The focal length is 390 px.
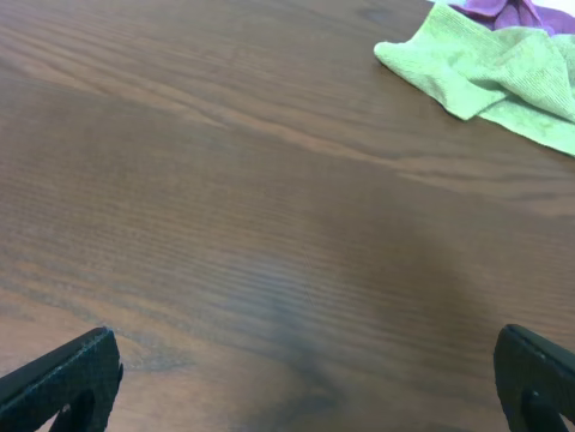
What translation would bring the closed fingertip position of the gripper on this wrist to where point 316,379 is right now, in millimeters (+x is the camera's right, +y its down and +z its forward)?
(13, 56, 120)

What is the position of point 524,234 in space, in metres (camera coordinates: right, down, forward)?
(0.188, 0.015, 0.301)

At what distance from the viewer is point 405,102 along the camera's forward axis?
1.234 feet

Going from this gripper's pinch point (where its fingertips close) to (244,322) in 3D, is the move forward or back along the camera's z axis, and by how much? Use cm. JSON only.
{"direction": "forward", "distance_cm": 13.3}

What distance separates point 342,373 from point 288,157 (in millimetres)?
165

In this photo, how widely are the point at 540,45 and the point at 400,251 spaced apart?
0.854 feet

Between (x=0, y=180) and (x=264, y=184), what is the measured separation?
0.173 meters

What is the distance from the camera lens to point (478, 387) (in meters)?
0.226

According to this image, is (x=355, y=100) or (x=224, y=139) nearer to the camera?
(x=224, y=139)

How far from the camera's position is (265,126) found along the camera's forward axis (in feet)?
1.066

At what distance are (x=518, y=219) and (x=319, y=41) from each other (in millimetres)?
266

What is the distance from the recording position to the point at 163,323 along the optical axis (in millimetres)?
220

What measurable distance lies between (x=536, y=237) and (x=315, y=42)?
0.933 ft

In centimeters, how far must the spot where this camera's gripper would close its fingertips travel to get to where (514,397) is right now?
5.0

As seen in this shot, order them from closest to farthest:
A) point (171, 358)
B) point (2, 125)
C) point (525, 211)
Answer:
1. point (171, 358)
2. point (2, 125)
3. point (525, 211)

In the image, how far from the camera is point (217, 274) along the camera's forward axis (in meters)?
0.242

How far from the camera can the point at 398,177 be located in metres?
0.315

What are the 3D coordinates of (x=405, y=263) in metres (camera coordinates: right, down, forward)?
(0.082, 0.033, 0.268)

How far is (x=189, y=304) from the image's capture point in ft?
0.751

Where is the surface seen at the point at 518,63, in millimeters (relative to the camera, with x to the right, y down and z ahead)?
(222, -147, 363)

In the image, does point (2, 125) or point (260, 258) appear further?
point (2, 125)

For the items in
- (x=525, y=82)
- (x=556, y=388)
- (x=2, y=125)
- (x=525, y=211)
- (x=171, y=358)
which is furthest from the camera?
(x=525, y=82)

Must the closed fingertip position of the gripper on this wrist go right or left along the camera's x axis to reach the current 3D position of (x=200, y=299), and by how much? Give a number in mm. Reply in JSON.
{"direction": "left", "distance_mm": 54}

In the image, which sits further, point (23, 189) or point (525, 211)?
point (525, 211)

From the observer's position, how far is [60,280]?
0.226 meters

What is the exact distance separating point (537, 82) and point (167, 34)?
0.360 meters

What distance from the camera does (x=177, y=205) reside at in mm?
267
